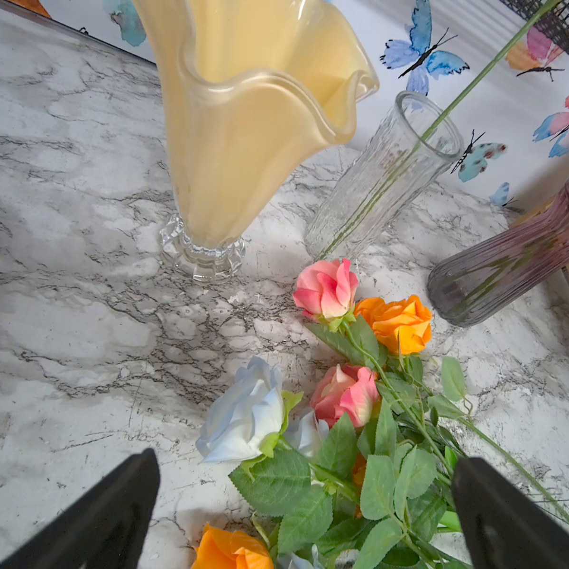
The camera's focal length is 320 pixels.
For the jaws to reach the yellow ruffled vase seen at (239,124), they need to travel 3.4cm left, 8.5cm up and 12.4cm forward.
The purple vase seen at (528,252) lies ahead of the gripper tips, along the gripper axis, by 28.8cm.
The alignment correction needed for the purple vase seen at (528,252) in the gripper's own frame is 26.2cm right and 4.3cm down.
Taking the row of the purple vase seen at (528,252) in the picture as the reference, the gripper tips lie below it.
